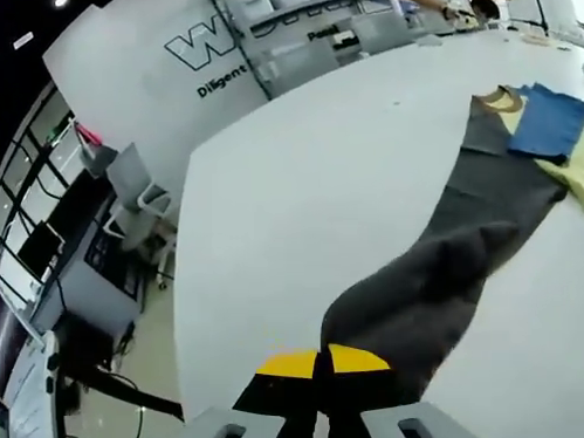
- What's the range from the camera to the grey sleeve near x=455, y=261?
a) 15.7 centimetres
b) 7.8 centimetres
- a) 15.7 centimetres
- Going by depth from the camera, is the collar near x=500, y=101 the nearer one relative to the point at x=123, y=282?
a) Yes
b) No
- a) Yes
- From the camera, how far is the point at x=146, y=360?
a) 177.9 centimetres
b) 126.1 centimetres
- b) 126.1 centimetres
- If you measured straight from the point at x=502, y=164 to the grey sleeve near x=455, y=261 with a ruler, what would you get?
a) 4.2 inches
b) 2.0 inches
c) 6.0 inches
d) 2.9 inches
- c) 6.0 inches
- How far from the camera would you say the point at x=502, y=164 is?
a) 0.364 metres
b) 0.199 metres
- b) 0.199 metres
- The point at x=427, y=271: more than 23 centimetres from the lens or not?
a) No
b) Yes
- a) No
